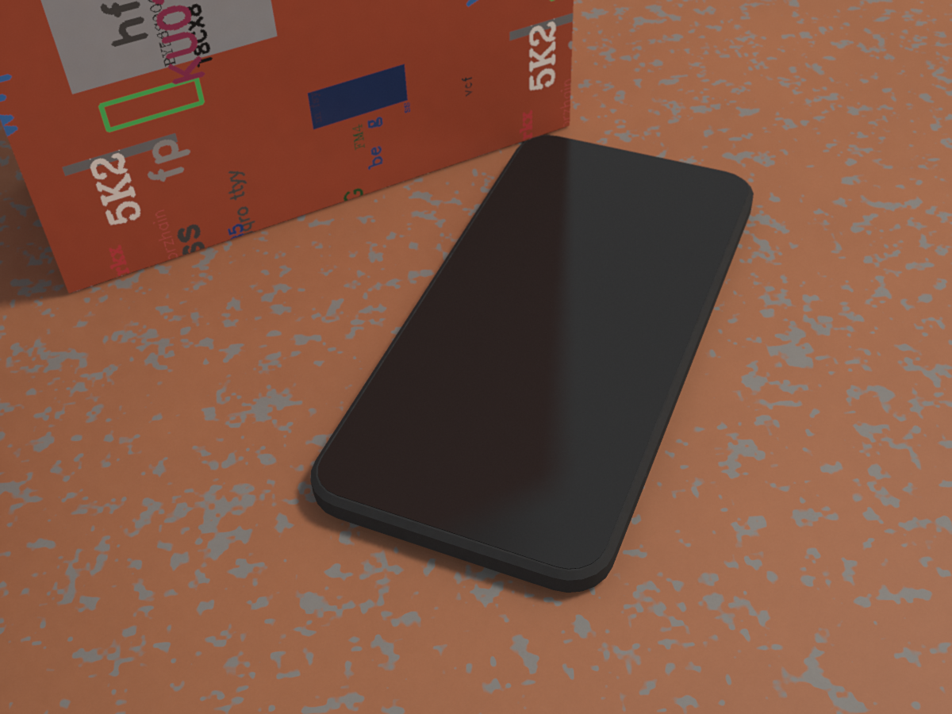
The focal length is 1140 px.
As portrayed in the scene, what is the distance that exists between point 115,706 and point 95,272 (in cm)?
13.9

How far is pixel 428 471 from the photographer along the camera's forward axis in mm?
277

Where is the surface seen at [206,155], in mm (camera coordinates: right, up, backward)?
(-77, 58, -329)

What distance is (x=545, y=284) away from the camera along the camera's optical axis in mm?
322

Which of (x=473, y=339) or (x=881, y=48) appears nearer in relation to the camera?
(x=473, y=339)

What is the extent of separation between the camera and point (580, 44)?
16.74 inches

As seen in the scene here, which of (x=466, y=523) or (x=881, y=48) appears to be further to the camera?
(x=881, y=48)

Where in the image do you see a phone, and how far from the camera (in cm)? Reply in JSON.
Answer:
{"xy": [541, 364], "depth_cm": 30.1}

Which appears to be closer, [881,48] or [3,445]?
[3,445]

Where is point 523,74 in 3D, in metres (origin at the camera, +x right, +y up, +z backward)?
(0.015, 0.090, -0.364)

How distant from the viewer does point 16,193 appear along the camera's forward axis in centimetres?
37.3

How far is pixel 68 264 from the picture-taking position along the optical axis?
1.085 ft

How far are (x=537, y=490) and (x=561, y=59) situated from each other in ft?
0.52

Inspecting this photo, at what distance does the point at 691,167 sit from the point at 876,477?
0.396 ft

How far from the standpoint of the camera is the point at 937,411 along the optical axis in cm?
29.6

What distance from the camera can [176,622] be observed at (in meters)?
0.26

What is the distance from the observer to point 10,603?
26.5cm
